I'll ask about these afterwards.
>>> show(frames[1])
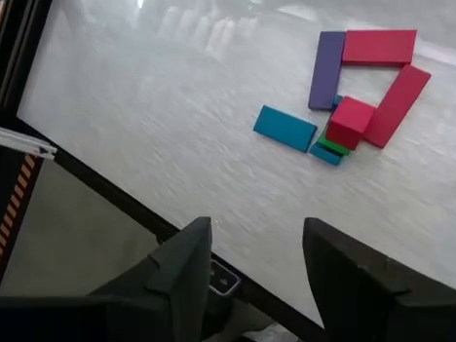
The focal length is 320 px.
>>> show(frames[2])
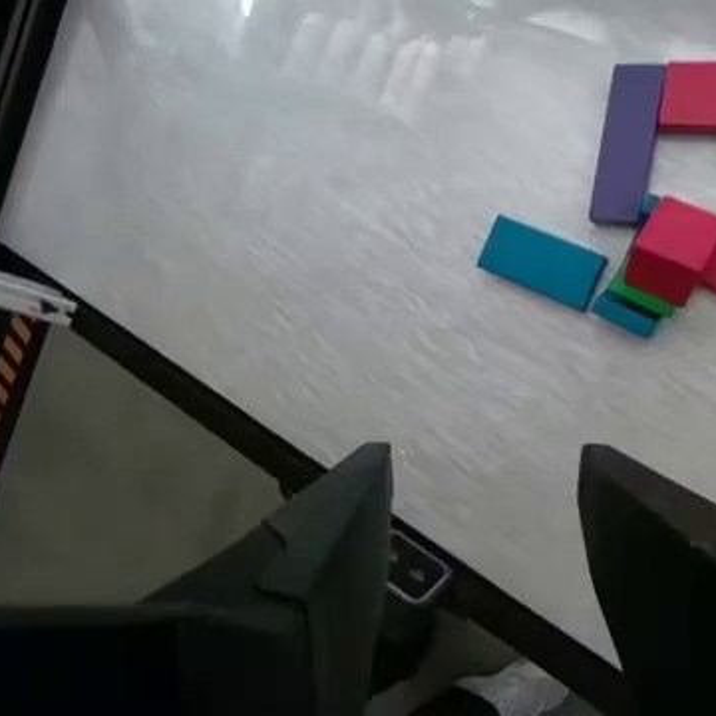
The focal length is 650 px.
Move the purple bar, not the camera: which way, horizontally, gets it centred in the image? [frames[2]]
left
